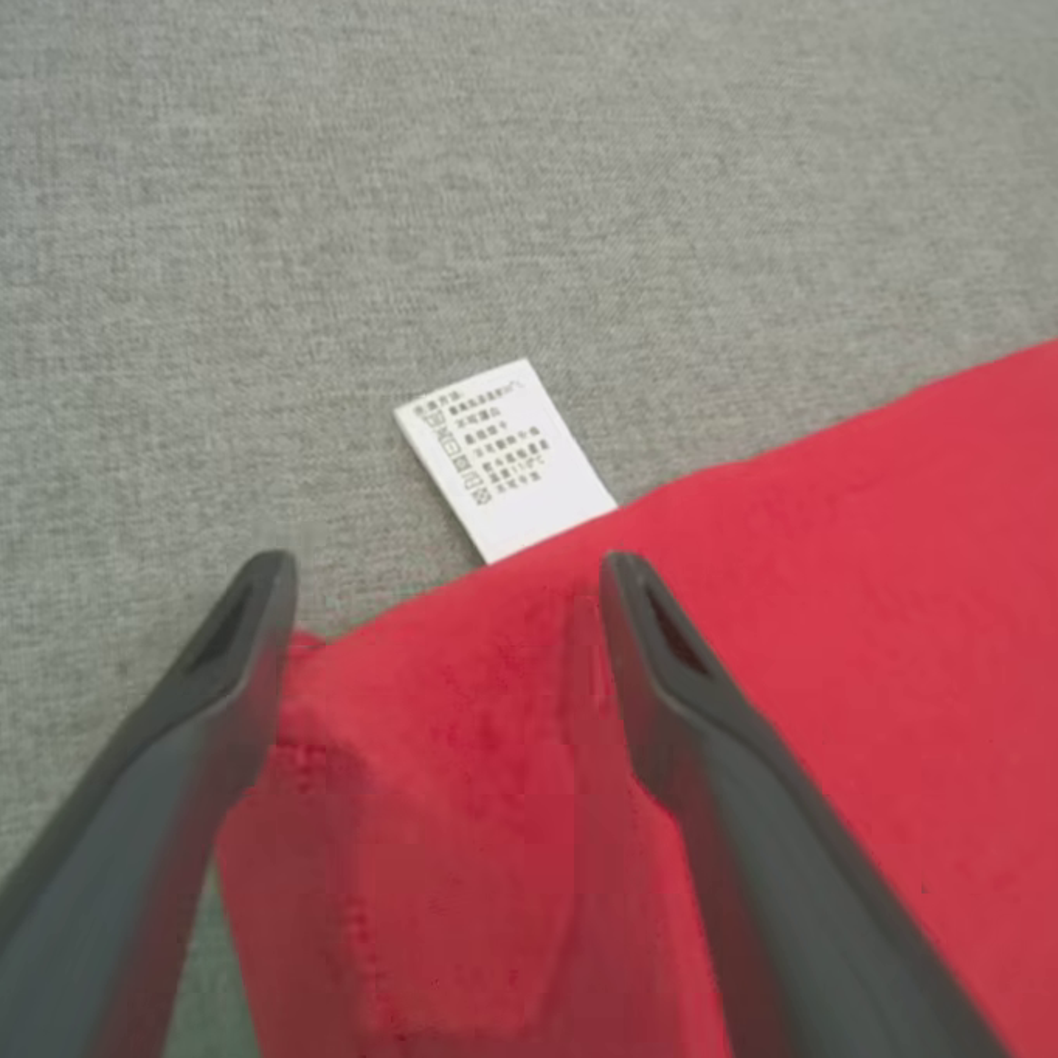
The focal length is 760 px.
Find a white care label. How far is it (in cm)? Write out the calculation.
Position in the image: (508, 456)
Edges: (456, 382), (551, 536)
Size in pixels = √((551 - 456)² + (536 - 382)²) = 181 px
Physical size ≈ 3.0 cm
Distance = focal length · physical size / size in pixels = 760 · 3.0 / 181 = 12.6 cm
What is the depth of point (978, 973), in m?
0.106
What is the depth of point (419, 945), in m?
0.097
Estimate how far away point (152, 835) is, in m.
0.068
